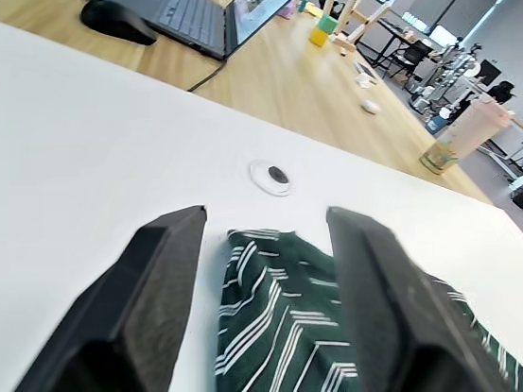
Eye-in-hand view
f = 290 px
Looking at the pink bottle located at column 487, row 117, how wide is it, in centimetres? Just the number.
6.8
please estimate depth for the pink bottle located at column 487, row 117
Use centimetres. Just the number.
56.4
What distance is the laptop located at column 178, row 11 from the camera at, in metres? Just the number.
0.548
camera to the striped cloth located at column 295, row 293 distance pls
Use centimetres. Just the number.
23.7
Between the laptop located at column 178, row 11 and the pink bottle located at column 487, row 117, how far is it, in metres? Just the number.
0.635
